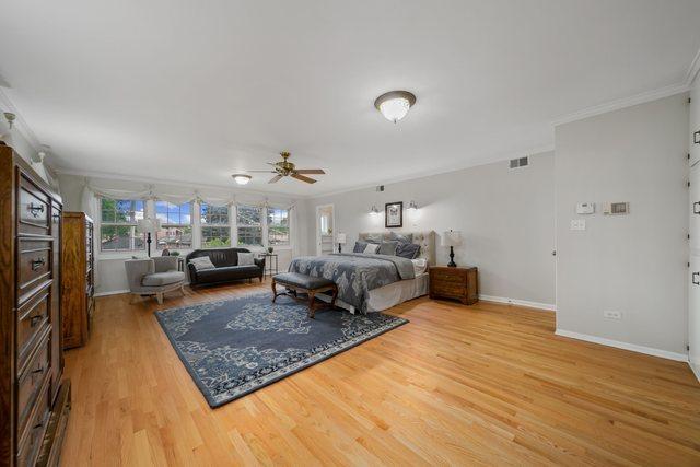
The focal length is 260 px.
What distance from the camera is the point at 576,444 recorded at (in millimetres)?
1467

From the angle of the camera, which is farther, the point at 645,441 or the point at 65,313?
the point at 65,313

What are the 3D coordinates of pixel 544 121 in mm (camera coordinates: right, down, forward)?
(2226, -1279, 3031)

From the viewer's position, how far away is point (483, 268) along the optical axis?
15.0ft

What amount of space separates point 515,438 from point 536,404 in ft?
1.41

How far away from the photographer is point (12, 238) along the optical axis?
85 cm

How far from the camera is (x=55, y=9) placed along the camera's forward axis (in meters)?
1.46

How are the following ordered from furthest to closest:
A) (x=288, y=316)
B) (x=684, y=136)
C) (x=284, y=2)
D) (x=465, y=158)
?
1. (x=465, y=158)
2. (x=288, y=316)
3. (x=684, y=136)
4. (x=284, y=2)

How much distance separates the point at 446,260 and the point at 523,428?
3.59 metres

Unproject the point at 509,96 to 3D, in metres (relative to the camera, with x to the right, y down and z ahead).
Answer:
(1.48, -1.27, 2.46)

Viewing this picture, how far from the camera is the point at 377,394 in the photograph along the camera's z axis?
1.94 m

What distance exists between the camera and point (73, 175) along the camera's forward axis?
16.0 ft

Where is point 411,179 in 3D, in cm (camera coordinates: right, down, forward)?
(132, -114, 563)

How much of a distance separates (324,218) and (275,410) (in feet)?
26.5

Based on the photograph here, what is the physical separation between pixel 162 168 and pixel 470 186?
5.60 meters

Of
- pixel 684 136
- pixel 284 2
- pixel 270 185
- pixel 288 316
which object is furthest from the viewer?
pixel 270 185

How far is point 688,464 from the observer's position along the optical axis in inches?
52.9

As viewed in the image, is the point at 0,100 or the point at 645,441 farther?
the point at 0,100

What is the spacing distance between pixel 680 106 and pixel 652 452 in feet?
9.19

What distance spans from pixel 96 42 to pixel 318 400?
2803mm

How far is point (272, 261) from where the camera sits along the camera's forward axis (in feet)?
25.2

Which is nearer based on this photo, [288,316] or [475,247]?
[288,316]

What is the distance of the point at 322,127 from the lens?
306 centimetres
